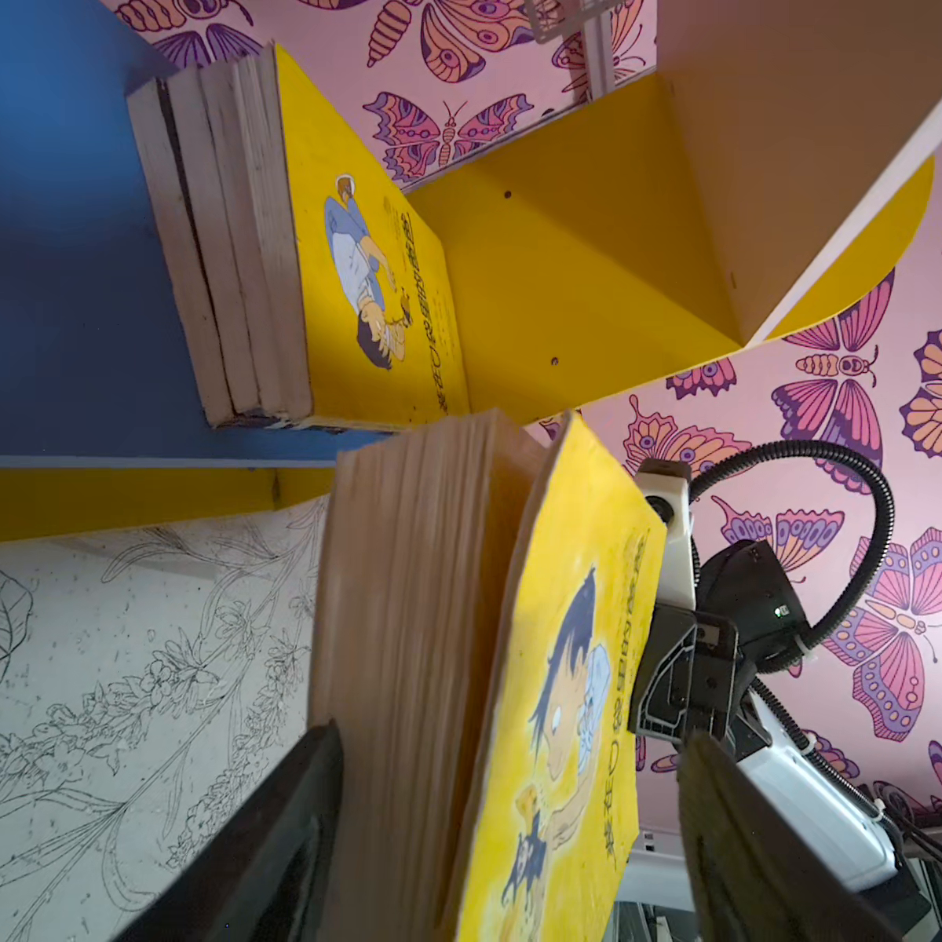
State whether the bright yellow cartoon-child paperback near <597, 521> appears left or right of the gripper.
right
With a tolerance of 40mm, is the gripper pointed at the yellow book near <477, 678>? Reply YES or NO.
YES
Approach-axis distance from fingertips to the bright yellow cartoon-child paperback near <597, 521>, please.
37mm
